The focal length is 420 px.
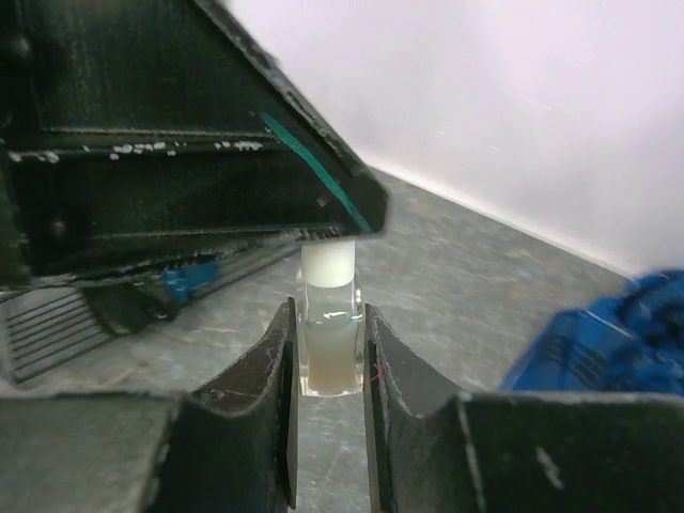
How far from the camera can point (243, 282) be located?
601mm

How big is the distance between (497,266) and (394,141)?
295 mm

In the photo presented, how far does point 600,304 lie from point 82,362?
63.8cm

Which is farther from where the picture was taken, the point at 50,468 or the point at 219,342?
the point at 219,342

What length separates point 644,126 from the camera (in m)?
0.537

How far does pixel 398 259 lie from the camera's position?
645 mm

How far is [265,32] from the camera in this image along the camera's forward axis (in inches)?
30.71

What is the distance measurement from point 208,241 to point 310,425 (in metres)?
0.424

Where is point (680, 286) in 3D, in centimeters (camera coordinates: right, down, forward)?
(42.3, 3.7, 51.4)

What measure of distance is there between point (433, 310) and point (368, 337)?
0.484 metres

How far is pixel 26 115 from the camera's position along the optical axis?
0.224 feet

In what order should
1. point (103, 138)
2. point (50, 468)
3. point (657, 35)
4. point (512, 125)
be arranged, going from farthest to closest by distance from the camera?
1. point (512, 125)
2. point (657, 35)
3. point (103, 138)
4. point (50, 468)

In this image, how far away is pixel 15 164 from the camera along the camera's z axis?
6.8 centimetres

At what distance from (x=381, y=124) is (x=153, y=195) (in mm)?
724

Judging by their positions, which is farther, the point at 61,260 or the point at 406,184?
the point at 406,184

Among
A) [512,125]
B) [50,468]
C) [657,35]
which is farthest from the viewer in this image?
[512,125]

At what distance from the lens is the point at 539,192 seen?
2.197 feet

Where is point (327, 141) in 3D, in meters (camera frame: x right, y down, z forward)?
(-0.003, -0.027, 0.097)

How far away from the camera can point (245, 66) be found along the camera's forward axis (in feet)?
0.277

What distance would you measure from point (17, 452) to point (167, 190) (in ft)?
0.198

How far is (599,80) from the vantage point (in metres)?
0.534

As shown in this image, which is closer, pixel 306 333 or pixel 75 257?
pixel 75 257

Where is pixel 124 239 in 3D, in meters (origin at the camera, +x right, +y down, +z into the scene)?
(-0.044, -0.004, 0.084)
